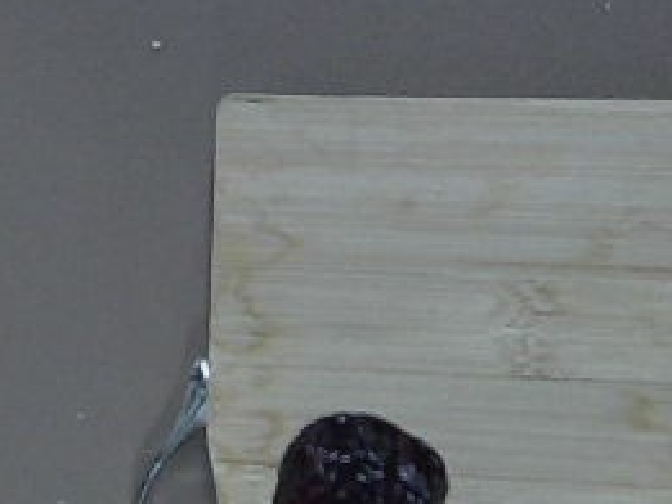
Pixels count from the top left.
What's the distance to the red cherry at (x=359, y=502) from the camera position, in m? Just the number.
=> 0.174
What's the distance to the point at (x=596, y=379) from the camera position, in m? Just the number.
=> 0.271
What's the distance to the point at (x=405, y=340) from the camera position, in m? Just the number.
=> 0.274
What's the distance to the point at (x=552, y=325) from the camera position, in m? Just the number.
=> 0.272
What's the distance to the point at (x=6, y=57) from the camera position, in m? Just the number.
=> 0.301
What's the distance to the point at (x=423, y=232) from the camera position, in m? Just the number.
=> 0.275
